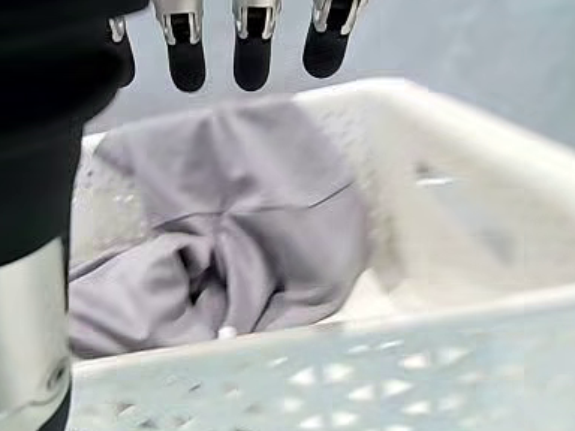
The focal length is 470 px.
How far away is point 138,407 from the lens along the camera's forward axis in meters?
0.149

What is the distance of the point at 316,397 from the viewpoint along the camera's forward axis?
0.159 metres

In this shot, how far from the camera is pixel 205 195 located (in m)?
0.376

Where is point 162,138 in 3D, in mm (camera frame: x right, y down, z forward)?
(-101, -63, 370)

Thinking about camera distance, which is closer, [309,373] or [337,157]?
[309,373]

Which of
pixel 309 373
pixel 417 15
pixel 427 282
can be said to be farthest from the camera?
pixel 417 15

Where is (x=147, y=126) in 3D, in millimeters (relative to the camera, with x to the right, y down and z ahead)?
(-113, -73, 367)

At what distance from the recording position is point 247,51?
0.181m

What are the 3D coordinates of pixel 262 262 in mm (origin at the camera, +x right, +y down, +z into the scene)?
(-19, 34, 349)

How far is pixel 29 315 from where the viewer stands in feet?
0.206

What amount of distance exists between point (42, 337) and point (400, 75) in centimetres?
46.8

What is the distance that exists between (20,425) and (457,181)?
25.9 centimetres

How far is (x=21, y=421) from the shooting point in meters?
0.071

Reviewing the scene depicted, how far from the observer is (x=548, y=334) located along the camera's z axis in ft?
0.534

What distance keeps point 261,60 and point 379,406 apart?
13.2 centimetres

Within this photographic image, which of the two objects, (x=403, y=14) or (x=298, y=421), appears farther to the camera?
(x=403, y=14)

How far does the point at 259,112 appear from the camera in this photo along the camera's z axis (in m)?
0.362

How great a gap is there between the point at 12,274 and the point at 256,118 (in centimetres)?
31.7

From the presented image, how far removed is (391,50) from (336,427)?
395 millimetres

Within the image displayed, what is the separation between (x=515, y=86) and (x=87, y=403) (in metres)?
0.469

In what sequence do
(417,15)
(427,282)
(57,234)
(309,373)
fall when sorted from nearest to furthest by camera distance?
(57,234) → (309,373) → (427,282) → (417,15)

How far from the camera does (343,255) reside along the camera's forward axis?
359 millimetres
